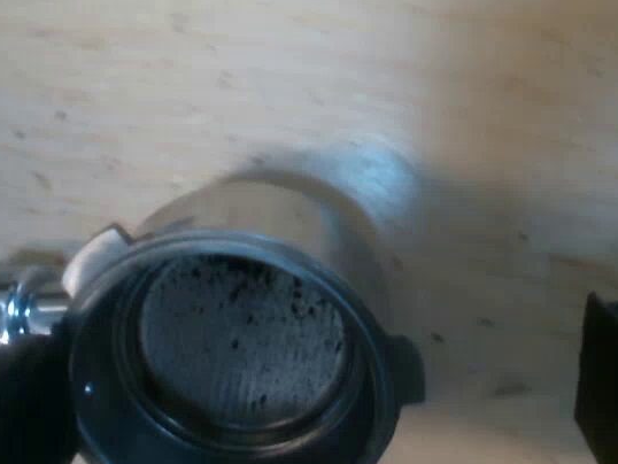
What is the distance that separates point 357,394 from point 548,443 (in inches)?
2.15

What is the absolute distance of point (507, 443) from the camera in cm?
15.3

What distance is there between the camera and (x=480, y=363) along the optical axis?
152mm

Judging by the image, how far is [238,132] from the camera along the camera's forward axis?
0.15 metres

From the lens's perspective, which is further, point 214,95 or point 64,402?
point 214,95

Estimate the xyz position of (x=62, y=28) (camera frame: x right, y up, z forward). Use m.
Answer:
(-0.055, 0.046, 0.158)

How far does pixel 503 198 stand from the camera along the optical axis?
14.7 cm

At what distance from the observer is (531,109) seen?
5.67 inches

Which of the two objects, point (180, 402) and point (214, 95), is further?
point (214, 95)

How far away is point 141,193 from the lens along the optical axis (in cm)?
16.0

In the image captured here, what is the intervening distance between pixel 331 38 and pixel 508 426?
0.300 feet

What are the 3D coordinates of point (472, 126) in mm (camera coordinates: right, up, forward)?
(34, 22, 146)

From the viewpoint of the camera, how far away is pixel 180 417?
0.410ft

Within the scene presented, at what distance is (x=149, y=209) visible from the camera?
0.525 ft

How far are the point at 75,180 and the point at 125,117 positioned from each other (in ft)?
0.06

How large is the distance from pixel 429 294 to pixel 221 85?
0.06 meters

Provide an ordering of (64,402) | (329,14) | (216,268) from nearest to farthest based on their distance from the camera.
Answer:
(64,402)
(216,268)
(329,14)

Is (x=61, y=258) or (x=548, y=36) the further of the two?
(x=61, y=258)

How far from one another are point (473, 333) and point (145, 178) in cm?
8.1

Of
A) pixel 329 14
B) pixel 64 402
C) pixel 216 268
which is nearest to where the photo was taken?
pixel 64 402

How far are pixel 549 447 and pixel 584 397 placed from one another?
0.176 feet

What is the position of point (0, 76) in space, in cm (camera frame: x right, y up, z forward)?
(-7.0, 3.6, 16.2)

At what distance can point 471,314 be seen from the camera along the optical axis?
151 millimetres
